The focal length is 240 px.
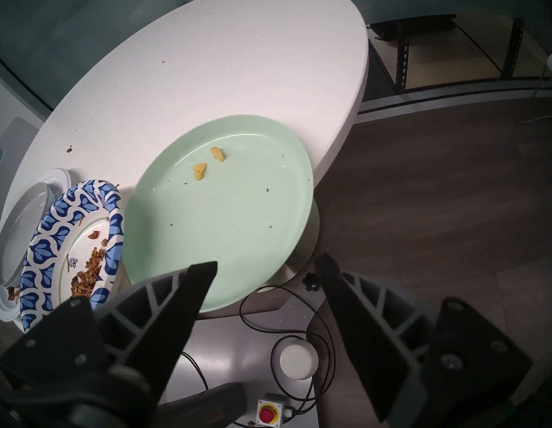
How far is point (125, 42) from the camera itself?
61.1 cm

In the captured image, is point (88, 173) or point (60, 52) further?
point (60, 52)

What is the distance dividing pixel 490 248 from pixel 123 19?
5.177 feet

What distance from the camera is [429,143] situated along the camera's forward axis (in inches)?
37.36

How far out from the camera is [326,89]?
230 mm

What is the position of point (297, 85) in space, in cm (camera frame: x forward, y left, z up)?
(24.8, -2.4, 14.2)

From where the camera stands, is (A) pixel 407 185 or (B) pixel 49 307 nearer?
(B) pixel 49 307

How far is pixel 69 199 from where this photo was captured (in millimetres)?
228

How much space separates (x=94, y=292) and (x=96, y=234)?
0.380 feet

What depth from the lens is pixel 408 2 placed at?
65.5 cm

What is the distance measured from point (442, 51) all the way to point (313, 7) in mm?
1284

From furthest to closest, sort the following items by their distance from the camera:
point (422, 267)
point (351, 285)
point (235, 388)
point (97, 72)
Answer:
point (422, 267), point (235, 388), point (97, 72), point (351, 285)

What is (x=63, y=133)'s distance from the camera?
445 mm

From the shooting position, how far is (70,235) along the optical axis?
245 mm

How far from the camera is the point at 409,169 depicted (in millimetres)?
934

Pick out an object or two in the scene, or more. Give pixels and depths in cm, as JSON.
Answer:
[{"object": "pale-green plate", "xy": [227, 209], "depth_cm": 20.3}]

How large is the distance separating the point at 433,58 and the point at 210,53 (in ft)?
4.357

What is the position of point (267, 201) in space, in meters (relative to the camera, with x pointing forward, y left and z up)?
(0.189, 0.006, 0.010)
